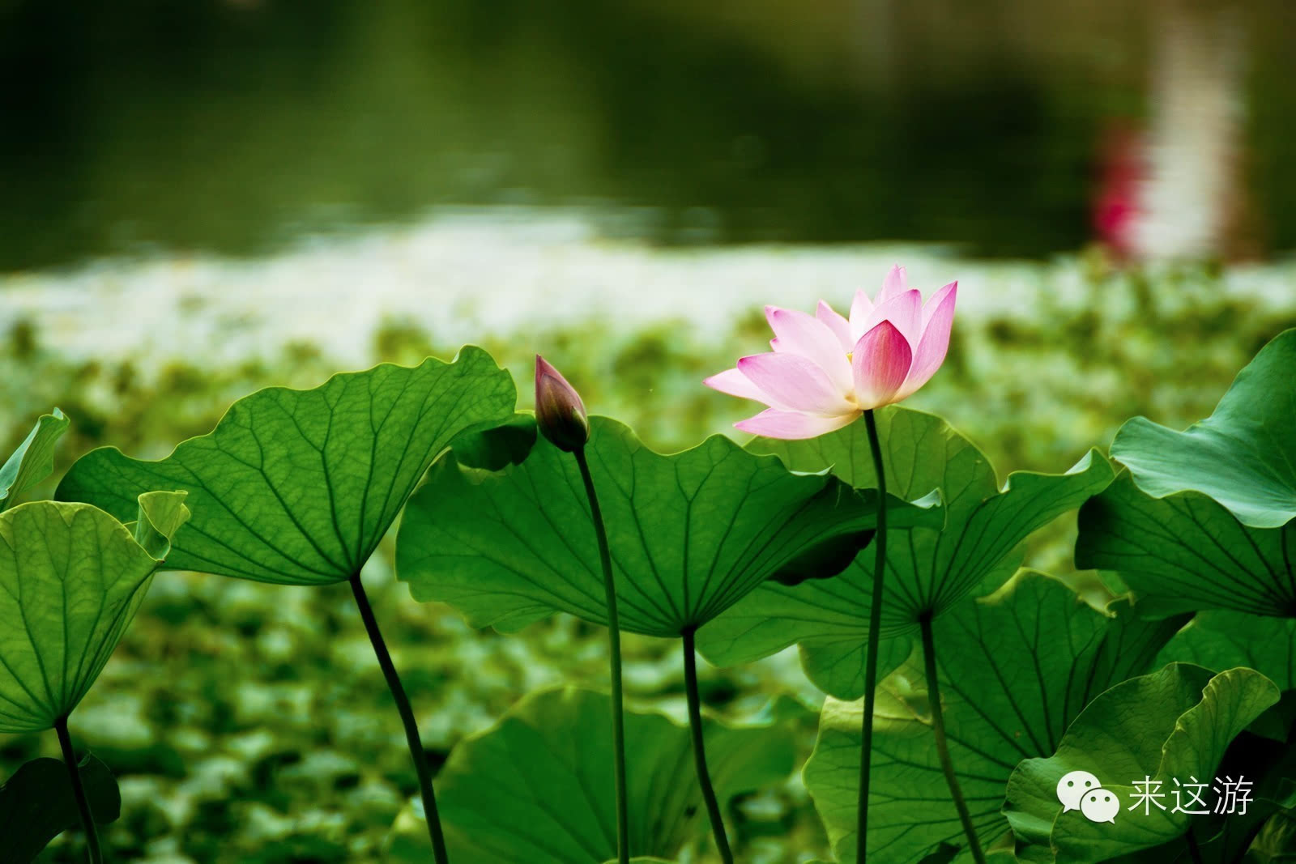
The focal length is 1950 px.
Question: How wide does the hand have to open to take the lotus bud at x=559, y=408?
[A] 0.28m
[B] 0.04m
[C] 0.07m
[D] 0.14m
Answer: B

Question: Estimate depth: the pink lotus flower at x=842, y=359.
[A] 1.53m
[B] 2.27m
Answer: A

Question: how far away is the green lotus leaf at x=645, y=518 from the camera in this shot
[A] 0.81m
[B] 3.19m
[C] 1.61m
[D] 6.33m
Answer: C

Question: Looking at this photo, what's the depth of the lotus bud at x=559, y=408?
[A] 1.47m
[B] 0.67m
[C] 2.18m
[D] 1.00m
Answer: A

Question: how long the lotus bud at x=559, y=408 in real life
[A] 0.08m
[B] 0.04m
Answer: A

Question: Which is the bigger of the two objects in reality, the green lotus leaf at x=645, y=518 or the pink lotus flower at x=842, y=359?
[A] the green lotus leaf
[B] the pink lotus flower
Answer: A

